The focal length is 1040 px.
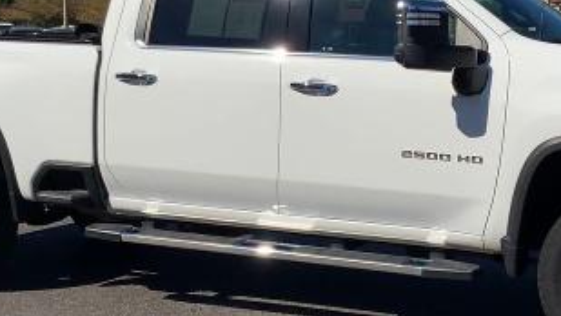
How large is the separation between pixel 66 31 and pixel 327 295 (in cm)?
252

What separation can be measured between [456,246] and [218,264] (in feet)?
7.64

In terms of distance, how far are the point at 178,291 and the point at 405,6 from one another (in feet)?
8.16

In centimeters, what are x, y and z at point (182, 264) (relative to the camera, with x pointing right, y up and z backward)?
(-65, -70, -695)

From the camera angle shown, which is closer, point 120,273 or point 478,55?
point 478,55

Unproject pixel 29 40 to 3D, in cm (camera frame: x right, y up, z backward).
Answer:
(-142, 67, -598)

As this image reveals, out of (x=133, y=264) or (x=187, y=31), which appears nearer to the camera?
(x=187, y=31)

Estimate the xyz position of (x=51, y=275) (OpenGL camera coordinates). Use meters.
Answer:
(-1.44, -0.74, -6.70)

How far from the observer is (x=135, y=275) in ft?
22.0

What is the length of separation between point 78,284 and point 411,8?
9.77 ft

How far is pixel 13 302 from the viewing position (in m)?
6.05

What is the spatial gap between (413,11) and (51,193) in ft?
7.99

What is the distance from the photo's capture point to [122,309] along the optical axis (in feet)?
19.3

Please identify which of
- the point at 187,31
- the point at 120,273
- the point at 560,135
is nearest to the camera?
the point at 560,135

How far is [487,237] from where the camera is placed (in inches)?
193

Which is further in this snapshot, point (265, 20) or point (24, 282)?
point (24, 282)

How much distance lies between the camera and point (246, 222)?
545 centimetres

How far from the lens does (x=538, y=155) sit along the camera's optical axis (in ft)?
15.3

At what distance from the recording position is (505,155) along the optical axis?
4.77 metres

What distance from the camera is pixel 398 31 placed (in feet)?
15.9

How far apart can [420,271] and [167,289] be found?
6.47ft

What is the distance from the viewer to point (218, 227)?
5672mm

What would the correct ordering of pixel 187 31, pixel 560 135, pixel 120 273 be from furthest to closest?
pixel 120 273 → pixel 187 31 → pixel 560 135
